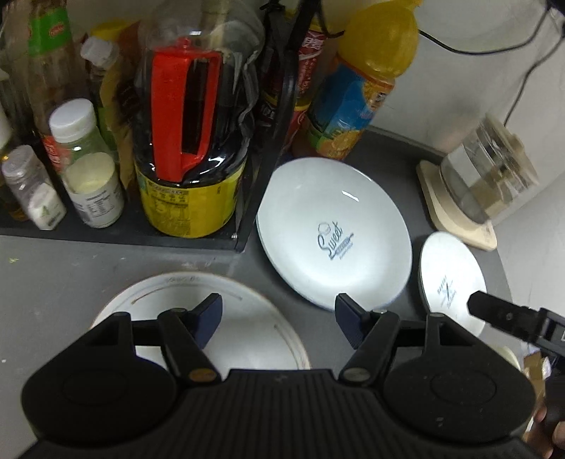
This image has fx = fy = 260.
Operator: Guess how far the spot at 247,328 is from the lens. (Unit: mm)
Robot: 226 mm.
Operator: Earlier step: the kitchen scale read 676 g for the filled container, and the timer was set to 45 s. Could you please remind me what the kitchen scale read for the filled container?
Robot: The kitchen scale read 676 g.
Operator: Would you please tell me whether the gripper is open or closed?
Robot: The gripper is open, with its fingers spread apart.
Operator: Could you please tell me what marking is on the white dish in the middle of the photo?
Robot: It has a small dark drawing that looks like kitchen utensils, along with some lettering.
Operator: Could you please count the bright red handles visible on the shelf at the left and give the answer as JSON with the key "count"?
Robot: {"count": 1}
